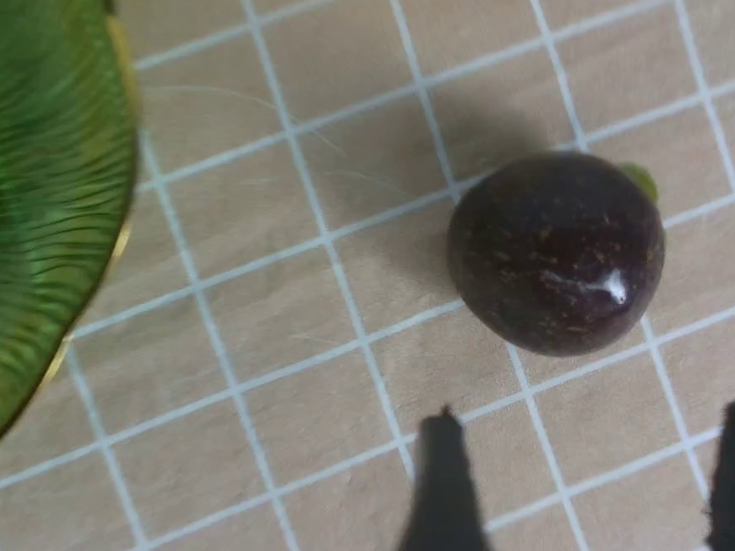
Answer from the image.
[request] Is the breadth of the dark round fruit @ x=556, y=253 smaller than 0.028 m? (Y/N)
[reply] N
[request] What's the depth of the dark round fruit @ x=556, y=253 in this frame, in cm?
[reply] 22.8
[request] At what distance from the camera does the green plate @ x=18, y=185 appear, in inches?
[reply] 10.7
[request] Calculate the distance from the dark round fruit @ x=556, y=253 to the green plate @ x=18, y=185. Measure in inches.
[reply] 7.2
